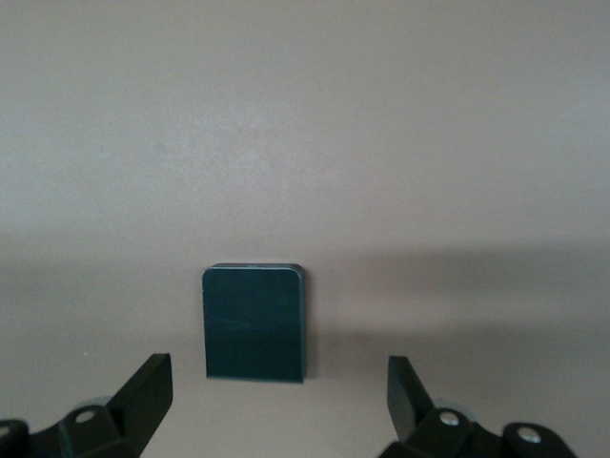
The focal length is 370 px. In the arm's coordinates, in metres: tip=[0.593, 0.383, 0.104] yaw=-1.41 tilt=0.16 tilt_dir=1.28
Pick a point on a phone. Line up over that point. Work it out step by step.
Phone: at (254, 322)
Going straight down, the gripper lands at: (312, 306)
Gap right in the image ~ -0.039 m
Gap up in the image ~ -0.009 m
Image right, in the arm's axes = (cos(yaw), sin(yaw)) = (cos(-1.41), sin(-1.41)) = (0.160, -0.987)
Image up, in the arm's axes = (-sin(yaw), cos(yaw)) = (0.987, 0.160)
Move = gap right * image right + gap up * image up = -0.039 * (0.160, -0.987) + (-0.009) * (0.987, 0.160) = (-0.015, 0.037) m
Goal = tip + move = (0.593, 0.383) + (-0.015, 0.037) = (0.578, 0.420) m
Distance to move = sqrt((-0.015)**2 + 0.037**2) = 0.040 m
Lined up to begin with (within 0.02 m)? 0.040 >= 0.02, so no
